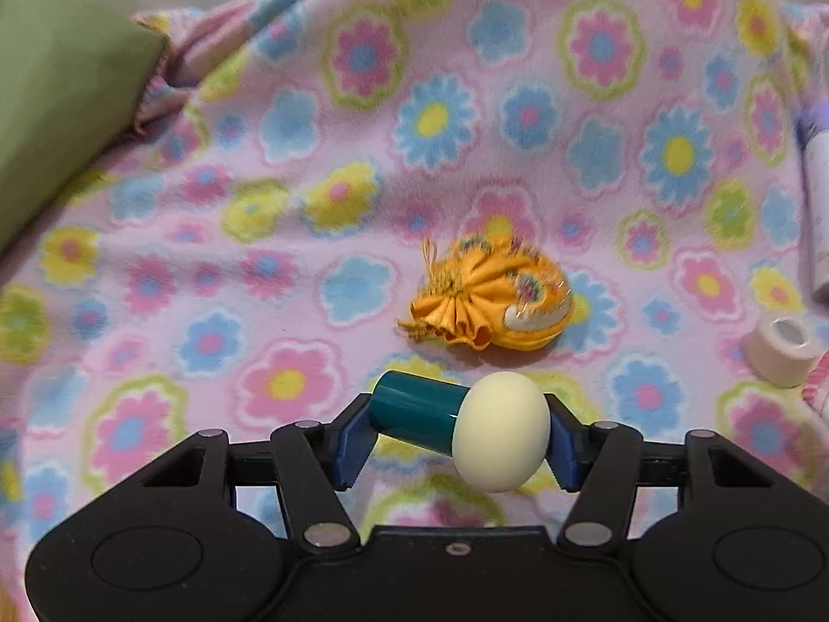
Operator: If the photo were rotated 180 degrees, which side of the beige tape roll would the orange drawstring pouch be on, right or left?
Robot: right
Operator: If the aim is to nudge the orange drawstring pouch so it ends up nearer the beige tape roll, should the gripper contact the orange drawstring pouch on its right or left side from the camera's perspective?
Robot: left
